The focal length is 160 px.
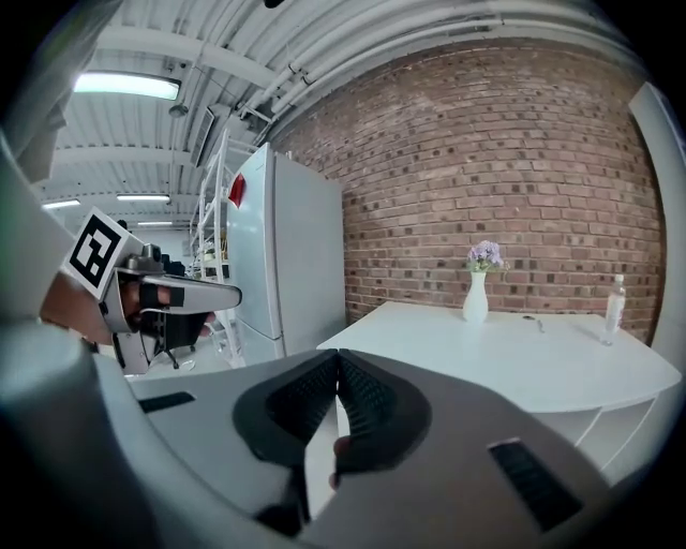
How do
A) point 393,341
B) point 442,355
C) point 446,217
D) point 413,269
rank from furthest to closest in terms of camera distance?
1. point 413,269
2. point 446,217
3. point 393,341
4. point 442,355

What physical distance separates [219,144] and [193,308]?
2.54m

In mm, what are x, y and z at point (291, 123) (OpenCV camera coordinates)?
(-523, -1555, 1355)

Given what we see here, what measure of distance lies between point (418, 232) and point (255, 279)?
2.712ft

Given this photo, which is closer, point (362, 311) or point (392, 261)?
point (392, 261)

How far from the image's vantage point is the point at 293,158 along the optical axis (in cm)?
134.7

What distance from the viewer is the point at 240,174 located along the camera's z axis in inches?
27.19

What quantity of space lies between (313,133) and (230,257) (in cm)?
124.3

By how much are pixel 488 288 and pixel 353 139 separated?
1224mm

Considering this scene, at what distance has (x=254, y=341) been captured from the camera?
2.460ft

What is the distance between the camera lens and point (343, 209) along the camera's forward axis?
1069 millimetres

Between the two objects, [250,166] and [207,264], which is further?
[207,264]

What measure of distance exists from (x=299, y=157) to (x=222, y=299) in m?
1.59

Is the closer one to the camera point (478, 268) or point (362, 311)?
point (478, 268)

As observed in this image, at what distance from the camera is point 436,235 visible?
74.3 centimetres

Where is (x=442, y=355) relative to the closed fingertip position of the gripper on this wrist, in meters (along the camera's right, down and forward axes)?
(0.296, 0.192, 0.279)

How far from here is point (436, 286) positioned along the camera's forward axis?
0.76 metres

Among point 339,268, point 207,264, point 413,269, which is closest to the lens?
point 413,269

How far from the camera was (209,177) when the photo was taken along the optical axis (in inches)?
44.65

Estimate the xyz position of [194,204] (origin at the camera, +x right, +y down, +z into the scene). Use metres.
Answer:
(-4.080, -1.824, 3.472)

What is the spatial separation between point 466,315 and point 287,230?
0.83 m

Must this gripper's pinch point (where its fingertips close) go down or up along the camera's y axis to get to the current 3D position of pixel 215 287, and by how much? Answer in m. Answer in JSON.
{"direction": "up", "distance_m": 0.034}

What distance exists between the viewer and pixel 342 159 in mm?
1034

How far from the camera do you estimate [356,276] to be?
1056mm

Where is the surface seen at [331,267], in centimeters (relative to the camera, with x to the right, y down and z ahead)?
(-4.8, -1.0, 93.4)

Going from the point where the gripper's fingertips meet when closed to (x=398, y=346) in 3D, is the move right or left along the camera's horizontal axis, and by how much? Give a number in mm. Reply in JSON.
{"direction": "right", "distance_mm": 188}

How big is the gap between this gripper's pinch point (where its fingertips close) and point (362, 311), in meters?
0.98
